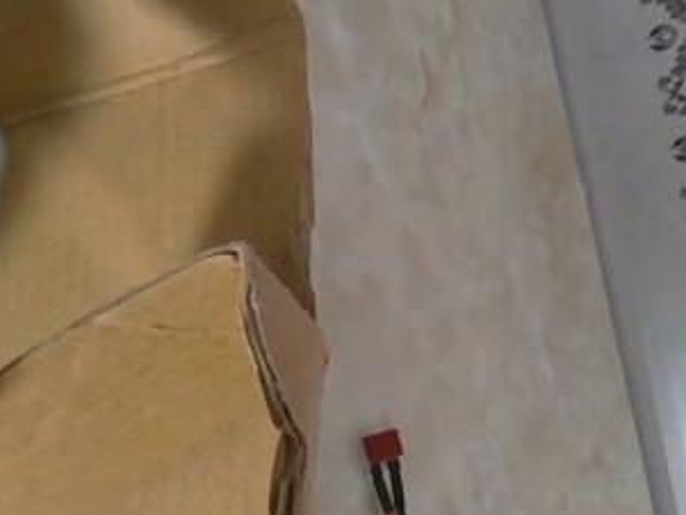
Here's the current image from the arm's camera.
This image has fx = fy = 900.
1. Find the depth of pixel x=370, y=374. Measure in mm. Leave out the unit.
351
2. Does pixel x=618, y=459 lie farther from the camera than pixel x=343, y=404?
Yep
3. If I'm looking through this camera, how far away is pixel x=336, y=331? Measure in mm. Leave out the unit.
342
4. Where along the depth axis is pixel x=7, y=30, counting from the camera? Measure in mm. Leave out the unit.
162
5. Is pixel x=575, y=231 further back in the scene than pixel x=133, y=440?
Yep
